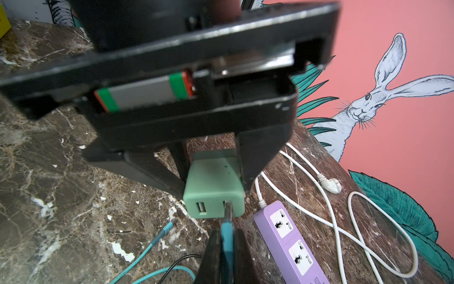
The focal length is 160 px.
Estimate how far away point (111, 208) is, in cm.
20.5
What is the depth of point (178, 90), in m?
0.046
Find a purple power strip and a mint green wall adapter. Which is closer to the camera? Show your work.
Purple power strip: at (281, 246), depth ≈ 23.8 cm
Mint green wall adapter: at (213, 181), depth ≈ 10.7 cm
Depths: 10.7 < 23.8
Closer to the camera: mint green wall adapter
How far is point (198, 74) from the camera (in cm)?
4.3
